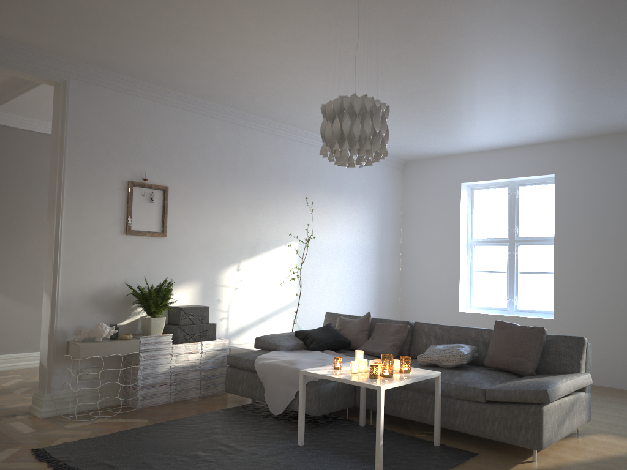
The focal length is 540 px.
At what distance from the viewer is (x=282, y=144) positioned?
20.0 feet

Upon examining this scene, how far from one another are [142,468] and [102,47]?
116 inches

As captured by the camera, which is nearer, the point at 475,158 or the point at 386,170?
the point at 475,158

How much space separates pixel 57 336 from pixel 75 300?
0.30 m

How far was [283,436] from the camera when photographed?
383 centimetres

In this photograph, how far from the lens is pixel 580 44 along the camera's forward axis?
374 centimetres

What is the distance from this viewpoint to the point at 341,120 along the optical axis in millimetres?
2734

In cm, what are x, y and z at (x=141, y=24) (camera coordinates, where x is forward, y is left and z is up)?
(362, 114, 146)

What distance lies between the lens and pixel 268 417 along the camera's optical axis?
4.31 m

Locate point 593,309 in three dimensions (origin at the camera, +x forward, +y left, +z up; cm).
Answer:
(607, -313, -74)

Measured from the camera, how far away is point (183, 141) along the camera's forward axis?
5.14m

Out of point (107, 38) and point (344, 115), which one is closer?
point (344, 115)

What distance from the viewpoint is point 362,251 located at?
7158mm

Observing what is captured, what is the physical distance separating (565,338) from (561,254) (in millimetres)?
2486

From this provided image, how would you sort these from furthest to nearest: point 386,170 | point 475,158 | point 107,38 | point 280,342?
1. point 386,170
2. point 475,158
3. point 280,342
4. point 107,38

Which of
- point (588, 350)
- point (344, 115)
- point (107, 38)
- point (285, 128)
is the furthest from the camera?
point (285, 128)

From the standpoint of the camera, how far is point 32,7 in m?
3.42

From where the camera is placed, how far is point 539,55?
3938mm

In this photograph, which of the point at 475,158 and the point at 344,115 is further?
the point at 475,158

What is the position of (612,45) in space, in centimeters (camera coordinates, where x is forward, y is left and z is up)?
(374, -206, 136)

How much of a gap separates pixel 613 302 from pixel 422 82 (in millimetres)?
3385

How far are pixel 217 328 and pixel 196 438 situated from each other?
1743 millimetres

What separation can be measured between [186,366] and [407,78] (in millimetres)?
3126
